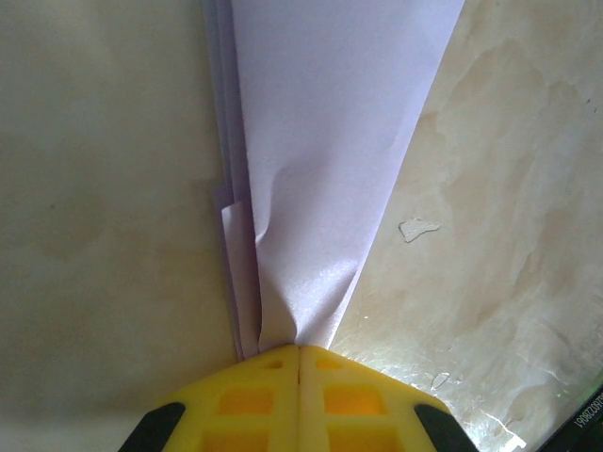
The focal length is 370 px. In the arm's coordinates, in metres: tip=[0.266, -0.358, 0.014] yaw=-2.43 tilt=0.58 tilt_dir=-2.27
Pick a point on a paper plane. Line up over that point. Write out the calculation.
Paper plane: pixel (320, 160)
Where the gripper would land: (296, 361)
Gap right in the picture ≈ 0.003 m
Gap up in the picture ≈ 0.052 m
Picture right, in the arm's axes = (cos(yaw), sin(yaw)) = (cos(-2.43), sin(-2.43)) = (-0.757, -0.653)
Picture up, in the arm's axes = (-sin(yaw), cos(yaw)) = (0.653, -0.757)
Move = gap right * picture right + gap up * picture up = 0.003 * (-0.757, -0.653) + 0.052 * (0.653, -0.757) = (0.032, -0.041) m
Target = tip + move = (0.266, -0.358) + (0.032, -0.041) = (0.298, -0.399) m
Length of the move = sqrt(0.032^2 + (-0.041)^2) = 0.052 m
Lined up to begin with (within 0.02 m)? 0.052 >= 0.02, so no
